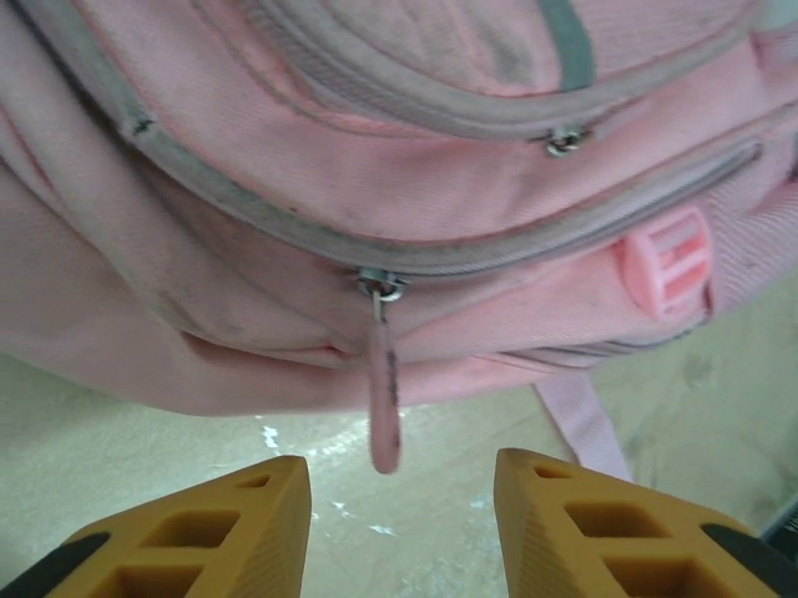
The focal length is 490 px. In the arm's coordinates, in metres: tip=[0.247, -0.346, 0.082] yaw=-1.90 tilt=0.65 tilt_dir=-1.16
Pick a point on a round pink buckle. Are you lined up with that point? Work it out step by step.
Round pink buckle: pixel (666, 262)
Spot straight below the gripper: (384, 463)
Gap right in the picture ~ 0.102 m
Gap up in the picture ~ 0.043 m
Picture right, in the arm's axes = (cos(yaw), sin(yaw)) = (cos(-1.90), sin(-1.90)) = (-0.323, -0.946)
Picture up, in the arm's axes = (-sin(yaw), cos(yaw)) = (0.946, -0.323)
Move = gap right * picture right + gap up * picture up = 0.102 * (-0.323, -0.946) + 0.043 * (0.946, -0.323) = (0.008, -0.110) m
Goal = tip + move = (0.247, -0.346) + (0.008, -0.110) = (0.255, -0.456) m
Distance to move = sqrt(0.008**2 + (-0.110)**2) = 0.110 m
Lined up (within 0.02 m)? 0.110 >= 0.02, so no
